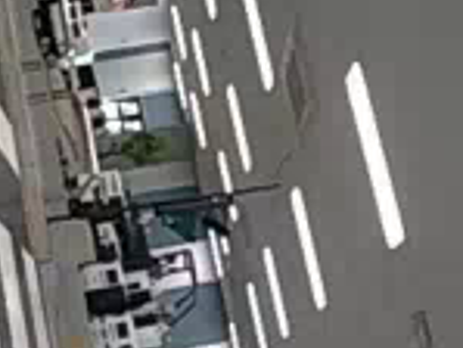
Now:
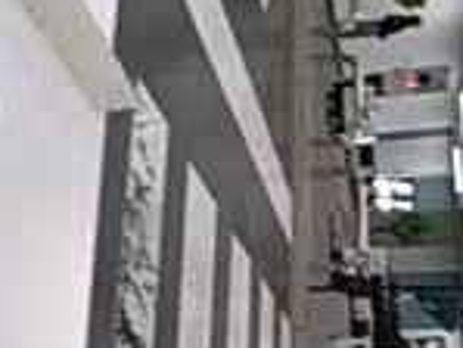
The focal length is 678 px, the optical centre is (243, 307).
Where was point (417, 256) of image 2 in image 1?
[154, 175]
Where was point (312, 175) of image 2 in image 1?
[30, 101]
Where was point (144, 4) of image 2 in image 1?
out of view
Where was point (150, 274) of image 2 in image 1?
out of view
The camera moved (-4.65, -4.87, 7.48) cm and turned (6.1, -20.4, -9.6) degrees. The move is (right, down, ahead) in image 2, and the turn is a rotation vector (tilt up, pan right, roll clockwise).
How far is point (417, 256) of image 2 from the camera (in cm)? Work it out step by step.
Same point in image 1: (154, 175)
Lens distortion: small
With the camera's turn undone = (154, 175) rotated by (-6.1, 20.4, 9.6) degrees = (415, 255)
Parallax in x = 415 − 417 = -2 px, too small to triangulate
Depth ≈ 1411.6 cm
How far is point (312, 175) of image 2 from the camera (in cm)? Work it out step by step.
Same point in image 1: (30, 101)
Lens distortion: small
With the camera's turn undone = (30, 101) rotated by (-6.1, 20.4, 9.6) degrees = (308, 173)
Parallax in x = 308 − 312 = -4 px, too small to triangulate
Depth ≈ 738.4 cm
